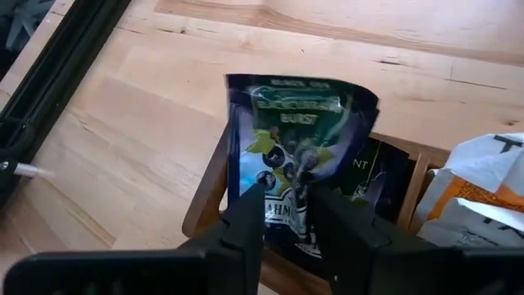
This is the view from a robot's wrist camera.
Question: from the fingertips, is the black tea sachet at column 296, row 156 under 1.6 in away
Reply YES or NO.
Answer: YES

